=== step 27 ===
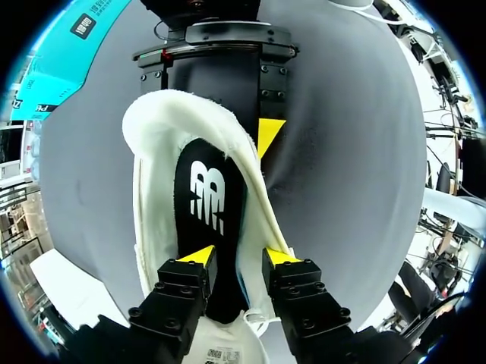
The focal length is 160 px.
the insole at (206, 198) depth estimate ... 5.1 inches
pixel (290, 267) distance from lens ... 3.1 inches
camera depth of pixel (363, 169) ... 6.3 inches
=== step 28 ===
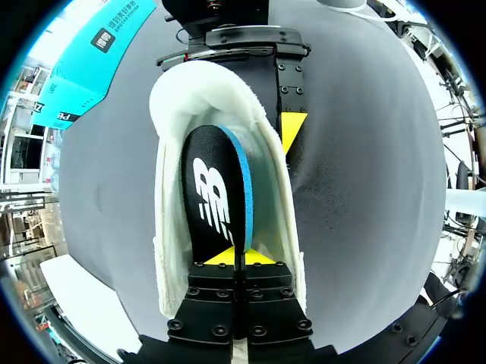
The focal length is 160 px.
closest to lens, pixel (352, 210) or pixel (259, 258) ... Pixel (259, 258)
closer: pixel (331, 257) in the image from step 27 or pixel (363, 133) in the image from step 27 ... Pixel (363, 133) in the image from step 27
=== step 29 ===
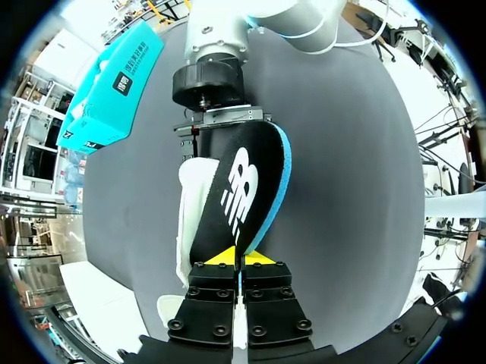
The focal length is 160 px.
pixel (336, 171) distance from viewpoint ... 8.5 inches
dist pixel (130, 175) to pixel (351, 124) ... 18.2 inches
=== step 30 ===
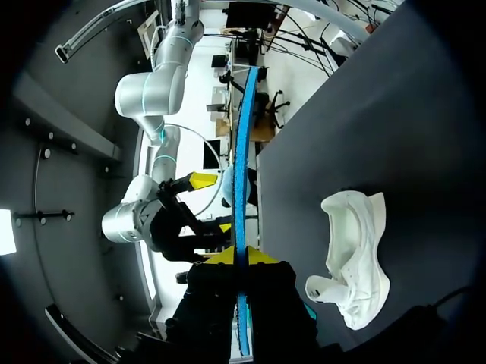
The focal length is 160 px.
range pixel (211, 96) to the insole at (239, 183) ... 156.2 inches
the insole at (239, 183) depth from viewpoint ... 3.4 inches
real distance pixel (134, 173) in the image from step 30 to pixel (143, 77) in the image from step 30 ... 115.3 inches
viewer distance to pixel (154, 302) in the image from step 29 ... 10.2 inches
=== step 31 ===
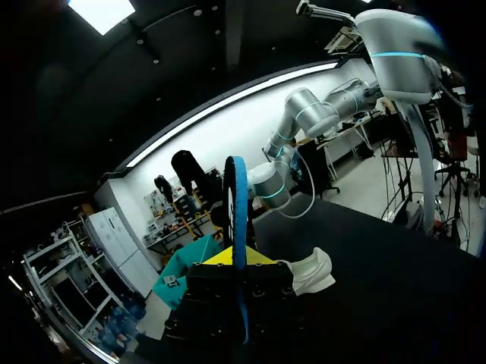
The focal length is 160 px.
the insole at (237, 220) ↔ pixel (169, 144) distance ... 144.9 inches
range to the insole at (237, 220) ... 3.5 inches
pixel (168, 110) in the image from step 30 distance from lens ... 12.9 inches
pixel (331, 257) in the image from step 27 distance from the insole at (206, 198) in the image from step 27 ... 7.2 inches
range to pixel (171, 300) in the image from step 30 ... 111.2 inches
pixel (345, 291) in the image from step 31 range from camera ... 11.3 inches
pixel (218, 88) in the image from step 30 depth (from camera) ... 132.0 inches
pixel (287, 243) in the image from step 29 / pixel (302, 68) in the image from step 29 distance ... 13.1 inches
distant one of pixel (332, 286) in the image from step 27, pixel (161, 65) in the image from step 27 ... Pixel (332, 286) in the image from step 27
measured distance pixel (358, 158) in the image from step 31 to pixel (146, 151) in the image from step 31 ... 187.7 inches
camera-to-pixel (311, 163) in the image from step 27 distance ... 6.3 inches
